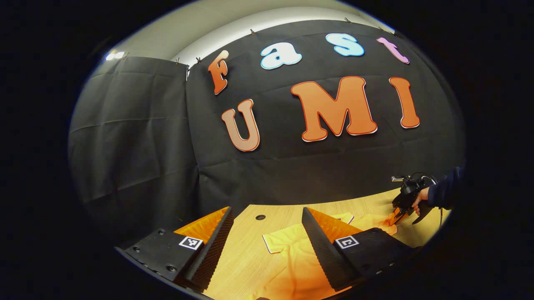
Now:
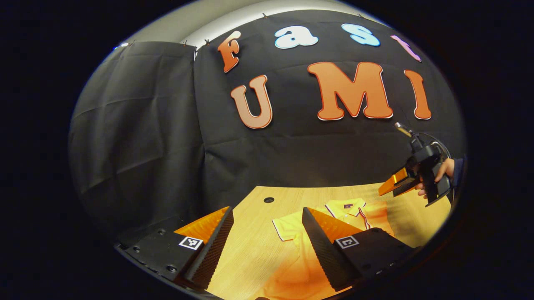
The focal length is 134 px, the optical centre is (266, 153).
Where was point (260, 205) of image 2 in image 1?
[252, 222]
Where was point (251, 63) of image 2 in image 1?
[239, 86]
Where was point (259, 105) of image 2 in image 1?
[247, 129]
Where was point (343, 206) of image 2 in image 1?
hidden
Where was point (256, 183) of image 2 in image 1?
[248, 202]
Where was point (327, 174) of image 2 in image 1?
[316, 191]
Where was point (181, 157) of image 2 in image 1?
[176, 177]
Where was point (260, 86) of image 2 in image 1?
[247, 110]
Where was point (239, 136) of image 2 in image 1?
[230, 158]
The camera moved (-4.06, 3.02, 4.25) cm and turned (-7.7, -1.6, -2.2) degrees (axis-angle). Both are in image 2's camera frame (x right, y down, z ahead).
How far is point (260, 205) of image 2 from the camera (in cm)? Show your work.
Same point in image 1: (252, 222)
Lens distortion: too large to triangulate
Depth ≈ 60.5 cm
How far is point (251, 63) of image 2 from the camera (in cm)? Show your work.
Same point in image 1: (239, 86)
Lens distortion: too large to triangulate
Depth ≈ 57.9 cm
